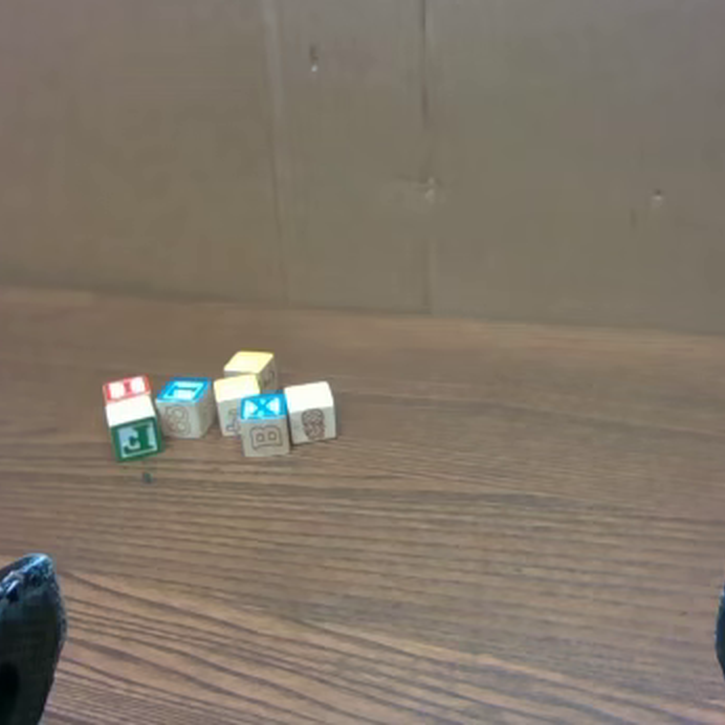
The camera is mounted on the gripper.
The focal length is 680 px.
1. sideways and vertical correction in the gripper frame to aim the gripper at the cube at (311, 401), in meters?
Left 0.052 m, then down 0.152 m.
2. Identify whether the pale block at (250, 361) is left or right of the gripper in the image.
Left.
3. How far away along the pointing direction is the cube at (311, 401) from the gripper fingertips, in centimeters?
32.7 cm.
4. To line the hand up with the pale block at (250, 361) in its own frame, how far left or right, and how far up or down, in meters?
Left 0.105 m, then down 0.153 m.
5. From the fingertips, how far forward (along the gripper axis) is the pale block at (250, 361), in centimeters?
38.8 cm.
